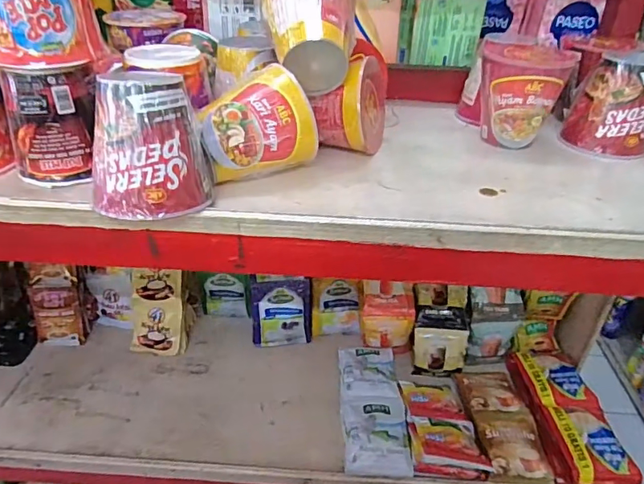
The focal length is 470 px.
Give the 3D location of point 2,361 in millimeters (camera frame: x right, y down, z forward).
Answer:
(-521, 194, 770)

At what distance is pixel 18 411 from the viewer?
702 mm

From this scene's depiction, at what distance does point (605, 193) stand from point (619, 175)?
64 millimetres

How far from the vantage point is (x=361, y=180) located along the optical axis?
1.638ft

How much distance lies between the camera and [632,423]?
186.3cm

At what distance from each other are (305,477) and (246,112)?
1.561ft

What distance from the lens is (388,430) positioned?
65.5cm

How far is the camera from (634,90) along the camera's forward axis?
1.810ft

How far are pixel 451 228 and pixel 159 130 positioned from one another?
25.7 centimetres

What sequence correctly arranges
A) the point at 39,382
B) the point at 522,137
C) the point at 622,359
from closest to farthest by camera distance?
the point at 522,137
the point at 39,382
the point at 622,359

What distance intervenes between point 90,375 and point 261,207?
52.0 centimetres

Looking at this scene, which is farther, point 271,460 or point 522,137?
point 271,460

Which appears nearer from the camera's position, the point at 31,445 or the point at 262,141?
the point at 262,141

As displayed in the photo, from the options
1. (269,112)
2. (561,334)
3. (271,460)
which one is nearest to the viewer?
(269,112)

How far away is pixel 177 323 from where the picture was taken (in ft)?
2.595

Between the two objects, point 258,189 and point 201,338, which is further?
point 201,338

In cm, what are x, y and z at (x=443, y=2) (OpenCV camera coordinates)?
(18.1, -35.5, 70.4)

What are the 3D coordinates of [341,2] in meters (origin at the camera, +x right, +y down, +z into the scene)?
(0.020, -0.247, 0.490)

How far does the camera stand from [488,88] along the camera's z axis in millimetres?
572

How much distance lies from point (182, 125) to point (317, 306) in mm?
509

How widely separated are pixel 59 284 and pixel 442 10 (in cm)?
75.2

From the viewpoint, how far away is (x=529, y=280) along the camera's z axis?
442 millimetres

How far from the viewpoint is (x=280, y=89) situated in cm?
45.4
